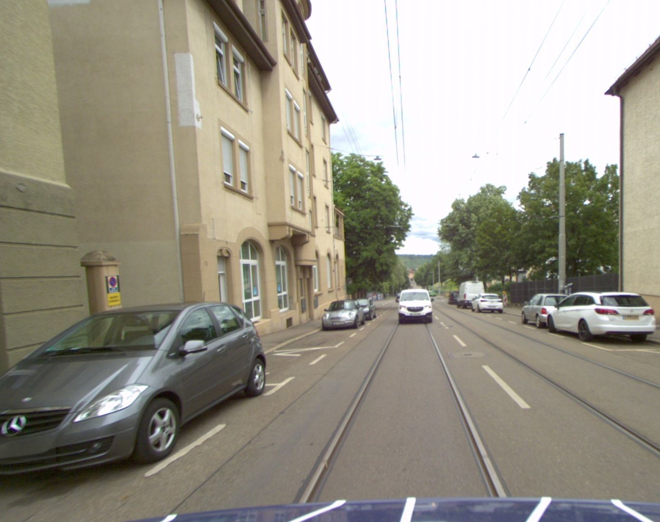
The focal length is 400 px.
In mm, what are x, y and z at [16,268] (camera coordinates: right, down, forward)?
(-4582, 168, 7176)

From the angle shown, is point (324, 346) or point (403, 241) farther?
point (403, 241)

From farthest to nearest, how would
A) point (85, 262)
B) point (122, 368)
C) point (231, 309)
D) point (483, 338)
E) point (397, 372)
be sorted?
1. point (231, 309)
2. point (483, 338)
3. point (85, 262)
4. point (397, 372)
5. point (122, 368)

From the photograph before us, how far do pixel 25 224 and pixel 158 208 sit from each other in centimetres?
558

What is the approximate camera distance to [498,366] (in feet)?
26.0

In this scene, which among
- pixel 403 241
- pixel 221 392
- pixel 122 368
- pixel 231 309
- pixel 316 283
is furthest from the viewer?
pixel 403 241

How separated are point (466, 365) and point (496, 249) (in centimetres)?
3680

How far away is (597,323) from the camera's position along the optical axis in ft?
31.3

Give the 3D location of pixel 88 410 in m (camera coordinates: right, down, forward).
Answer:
(-2.09, 1.36, 3.99)

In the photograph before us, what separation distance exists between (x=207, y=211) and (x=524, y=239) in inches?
1277

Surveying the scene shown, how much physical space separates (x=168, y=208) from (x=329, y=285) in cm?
1735

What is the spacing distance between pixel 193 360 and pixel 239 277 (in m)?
10.2

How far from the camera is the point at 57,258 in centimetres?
792

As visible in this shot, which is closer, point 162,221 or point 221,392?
point 221,392

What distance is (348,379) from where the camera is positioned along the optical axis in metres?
7.96

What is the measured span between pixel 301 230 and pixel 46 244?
1252 cm

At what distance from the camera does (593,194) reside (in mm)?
30727

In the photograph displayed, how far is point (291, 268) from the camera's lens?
2113 centimetres

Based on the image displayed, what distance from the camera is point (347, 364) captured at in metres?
9.84

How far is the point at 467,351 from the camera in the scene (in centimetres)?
1022

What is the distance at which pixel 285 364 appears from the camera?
35.4 ft

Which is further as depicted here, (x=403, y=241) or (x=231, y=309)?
(x=403, y=241)

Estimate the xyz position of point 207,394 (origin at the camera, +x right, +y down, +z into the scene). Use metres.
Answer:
(-1.43, 1.65, 5.18)
